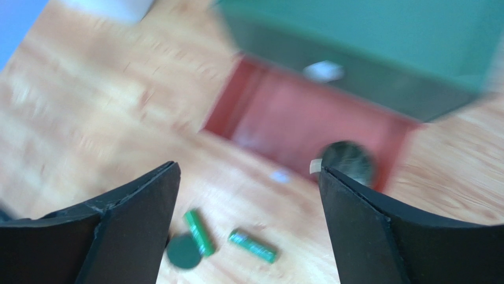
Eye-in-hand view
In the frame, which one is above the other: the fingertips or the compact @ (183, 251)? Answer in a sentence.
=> In the frame, the fingertips are above the compact @ (183, 251).
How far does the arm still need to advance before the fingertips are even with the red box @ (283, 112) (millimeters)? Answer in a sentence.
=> Measured along the approach axis, the fingertips are short of the red box @ (283, 112) by 150 mm.
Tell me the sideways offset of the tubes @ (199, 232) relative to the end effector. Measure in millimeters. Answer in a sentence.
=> The side-to-side move that centers the gripper on the tubes @ (199, 232) is 68 mm to the left.
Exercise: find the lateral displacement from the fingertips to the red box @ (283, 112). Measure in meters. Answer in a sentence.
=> The horizontal offset in the image from the tool tip to the red box @ (283, 112) is 0.044 m to the right.
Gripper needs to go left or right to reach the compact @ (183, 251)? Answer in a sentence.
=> To reach the compact @ (183, 251), the hand has to go left.
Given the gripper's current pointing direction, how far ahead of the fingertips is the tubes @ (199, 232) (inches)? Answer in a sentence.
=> In the gripper's forward direction, the gap from the tips to the tubes @ (199, 232) measures 1.8 in.
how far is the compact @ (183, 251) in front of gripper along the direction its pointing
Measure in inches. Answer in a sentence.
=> The approach-axis offset between the TCP and the compact @ (183, 251) is 1.1 in.
